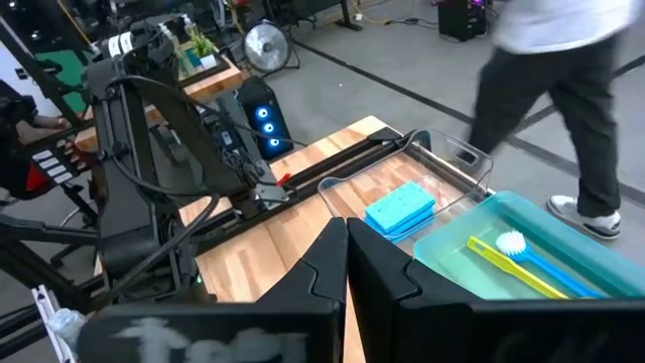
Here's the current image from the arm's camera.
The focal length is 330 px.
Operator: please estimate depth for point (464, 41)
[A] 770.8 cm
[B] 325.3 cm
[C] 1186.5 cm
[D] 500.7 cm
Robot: [B] 325.3 cm
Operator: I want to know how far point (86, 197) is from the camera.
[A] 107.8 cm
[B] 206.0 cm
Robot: [B] 206.0 cm
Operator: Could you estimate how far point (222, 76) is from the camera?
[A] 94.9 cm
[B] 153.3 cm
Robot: [B] 153.3 cm
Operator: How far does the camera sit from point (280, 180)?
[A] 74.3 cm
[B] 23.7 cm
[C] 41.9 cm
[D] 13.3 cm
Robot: [A] 74.3 cm
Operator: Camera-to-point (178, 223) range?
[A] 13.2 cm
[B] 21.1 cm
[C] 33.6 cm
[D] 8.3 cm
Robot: [C] 33.6 cm
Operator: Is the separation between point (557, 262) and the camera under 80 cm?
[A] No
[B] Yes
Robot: [B] Yes
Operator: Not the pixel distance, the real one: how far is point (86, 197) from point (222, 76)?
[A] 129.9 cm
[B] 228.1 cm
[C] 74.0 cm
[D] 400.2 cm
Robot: [A] 129.9 cm
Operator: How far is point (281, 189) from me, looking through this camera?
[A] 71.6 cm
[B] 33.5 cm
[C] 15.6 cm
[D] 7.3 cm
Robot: [A] 71.6 cm
